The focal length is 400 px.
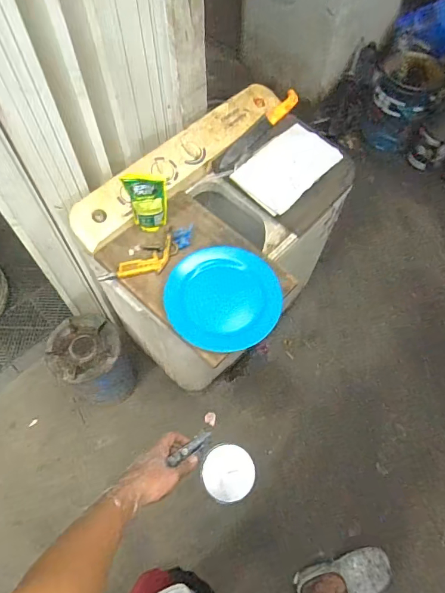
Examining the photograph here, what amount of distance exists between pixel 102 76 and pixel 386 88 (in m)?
1.637

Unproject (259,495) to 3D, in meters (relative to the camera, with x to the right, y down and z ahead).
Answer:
(0.135, 0.718, 1.446)

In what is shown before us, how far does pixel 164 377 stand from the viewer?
1.494 metres

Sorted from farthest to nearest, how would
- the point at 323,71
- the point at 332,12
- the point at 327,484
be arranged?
the point at 323,71 > the point at 332,12 > the point at 327,484

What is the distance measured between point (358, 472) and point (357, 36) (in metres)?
2.041

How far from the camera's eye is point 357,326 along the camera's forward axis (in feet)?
5.449

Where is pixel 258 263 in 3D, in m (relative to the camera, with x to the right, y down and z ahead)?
(0.079, -0.072, 0.872)

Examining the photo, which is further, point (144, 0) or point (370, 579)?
point (370, 579)

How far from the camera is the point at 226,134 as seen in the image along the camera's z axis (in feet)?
3.450

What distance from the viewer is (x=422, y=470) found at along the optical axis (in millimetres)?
1447

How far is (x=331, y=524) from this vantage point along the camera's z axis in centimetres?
143.0

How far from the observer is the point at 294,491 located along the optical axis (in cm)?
148.8

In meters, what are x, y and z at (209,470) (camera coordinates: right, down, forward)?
(-0.020, 0.256, 0.587)

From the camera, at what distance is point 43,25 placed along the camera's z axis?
70.2 cm

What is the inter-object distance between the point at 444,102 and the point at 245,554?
2.043m

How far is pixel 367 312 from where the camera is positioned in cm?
165.8

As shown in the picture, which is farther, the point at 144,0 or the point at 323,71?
the point at 323,71

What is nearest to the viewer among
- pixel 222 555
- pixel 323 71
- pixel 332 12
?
pixel 222 555

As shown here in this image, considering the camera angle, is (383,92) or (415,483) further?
(383,92)

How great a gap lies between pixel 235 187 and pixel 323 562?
1146 mm

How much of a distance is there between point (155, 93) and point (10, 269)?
982mm

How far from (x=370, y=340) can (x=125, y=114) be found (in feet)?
4.035

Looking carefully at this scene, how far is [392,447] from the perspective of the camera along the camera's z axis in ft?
4.872
